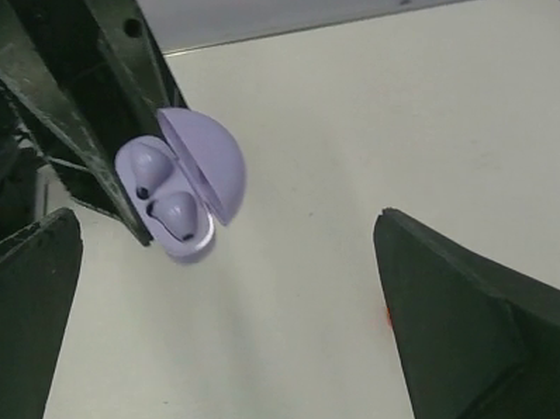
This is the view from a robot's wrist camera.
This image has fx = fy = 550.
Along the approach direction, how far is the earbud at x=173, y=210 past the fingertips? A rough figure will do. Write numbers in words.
Two centimetres.
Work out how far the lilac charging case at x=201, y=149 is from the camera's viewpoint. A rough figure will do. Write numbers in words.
Eighteen centimetres.
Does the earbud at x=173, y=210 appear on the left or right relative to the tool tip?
Left.
